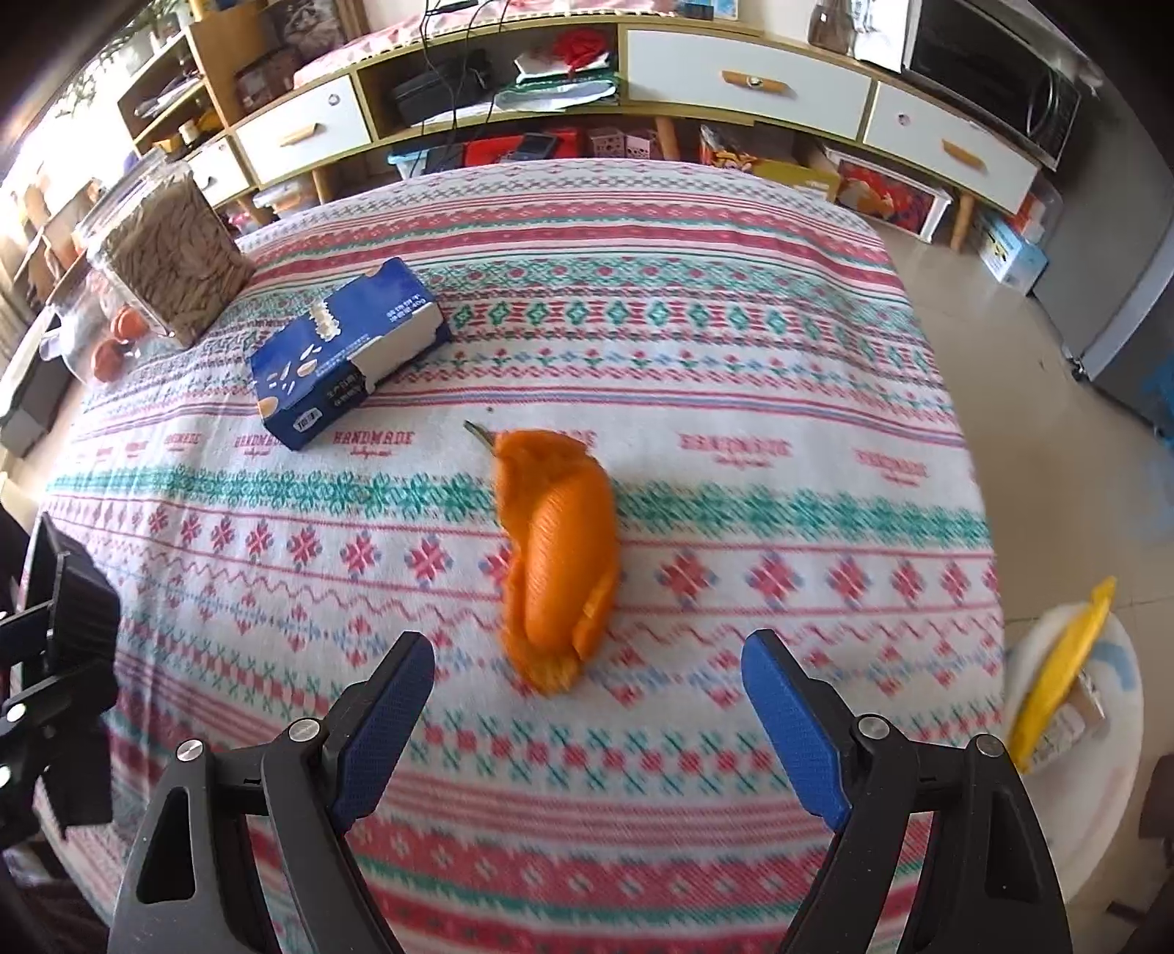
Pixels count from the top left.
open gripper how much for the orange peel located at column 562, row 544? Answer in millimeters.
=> 32 mm
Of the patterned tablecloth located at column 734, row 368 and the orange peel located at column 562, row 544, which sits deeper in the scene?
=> the patterned tablecloth
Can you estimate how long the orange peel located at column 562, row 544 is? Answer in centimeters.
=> 7 cm
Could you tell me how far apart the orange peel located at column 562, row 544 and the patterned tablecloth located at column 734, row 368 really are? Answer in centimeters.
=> 10 cm
